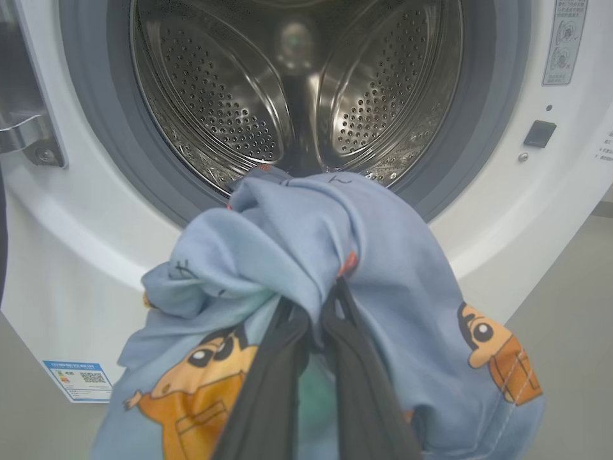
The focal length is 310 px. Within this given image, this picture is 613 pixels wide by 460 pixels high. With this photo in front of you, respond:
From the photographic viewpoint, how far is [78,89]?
0.208 m

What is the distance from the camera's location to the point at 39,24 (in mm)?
184

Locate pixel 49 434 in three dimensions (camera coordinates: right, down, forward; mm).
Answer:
(-343, 272, 414)

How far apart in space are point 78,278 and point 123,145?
0.139 metres

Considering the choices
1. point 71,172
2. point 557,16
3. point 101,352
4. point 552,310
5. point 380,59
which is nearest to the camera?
point 557,16

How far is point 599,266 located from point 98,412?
1271mm

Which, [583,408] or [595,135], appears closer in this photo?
[595,135]

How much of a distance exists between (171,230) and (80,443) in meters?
0.355

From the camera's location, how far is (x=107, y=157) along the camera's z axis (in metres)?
0.239

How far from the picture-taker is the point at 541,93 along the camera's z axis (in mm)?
225

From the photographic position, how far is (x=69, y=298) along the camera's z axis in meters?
0.301

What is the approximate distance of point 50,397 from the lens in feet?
1.469

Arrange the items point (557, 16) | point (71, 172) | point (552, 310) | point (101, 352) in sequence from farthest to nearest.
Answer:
point (552, 310), point (101, 352), point (71, 172), point (557, 16)

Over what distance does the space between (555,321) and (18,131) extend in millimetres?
940

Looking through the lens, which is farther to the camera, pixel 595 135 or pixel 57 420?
pixel 57 420

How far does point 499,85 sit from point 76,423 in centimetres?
63.0

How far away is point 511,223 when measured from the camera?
0.954 ft

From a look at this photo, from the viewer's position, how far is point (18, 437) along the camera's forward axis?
15.97 inches

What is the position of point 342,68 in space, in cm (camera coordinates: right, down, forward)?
(6.0, -26.7, 50.1)

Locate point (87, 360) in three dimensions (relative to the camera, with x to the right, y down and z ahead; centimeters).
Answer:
(-25.3, 15.2, 36.6)

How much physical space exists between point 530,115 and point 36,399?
0.691m

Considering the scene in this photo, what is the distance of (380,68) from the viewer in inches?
19.65

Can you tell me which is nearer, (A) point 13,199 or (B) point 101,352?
(A) point 13,199
